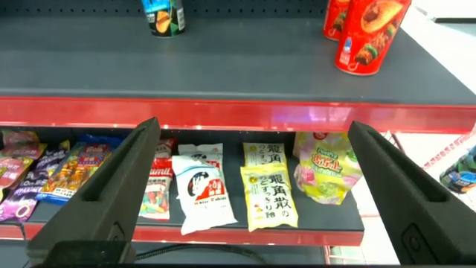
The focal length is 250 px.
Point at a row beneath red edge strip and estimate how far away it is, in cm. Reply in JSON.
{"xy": [220, 115], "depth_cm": 31.8}
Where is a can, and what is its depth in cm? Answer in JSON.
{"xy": [375, 16], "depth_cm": 30.4}
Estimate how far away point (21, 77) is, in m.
0.35
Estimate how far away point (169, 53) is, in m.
0.40
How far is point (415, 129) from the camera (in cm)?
32.7
